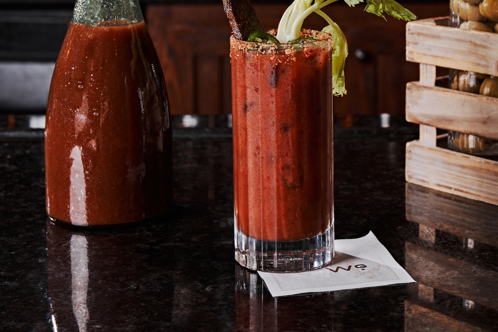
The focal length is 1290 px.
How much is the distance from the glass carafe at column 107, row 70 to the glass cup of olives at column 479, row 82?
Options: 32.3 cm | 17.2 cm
32.3 cm
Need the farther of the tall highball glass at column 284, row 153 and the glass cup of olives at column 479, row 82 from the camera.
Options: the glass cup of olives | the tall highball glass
the glass cup of olives
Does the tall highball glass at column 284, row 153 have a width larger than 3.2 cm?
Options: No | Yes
Yes
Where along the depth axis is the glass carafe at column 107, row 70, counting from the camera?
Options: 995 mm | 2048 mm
995 mm
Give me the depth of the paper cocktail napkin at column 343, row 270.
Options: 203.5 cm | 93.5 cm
93.5 cm
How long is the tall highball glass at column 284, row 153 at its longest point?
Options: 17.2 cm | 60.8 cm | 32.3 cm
17.2 cm
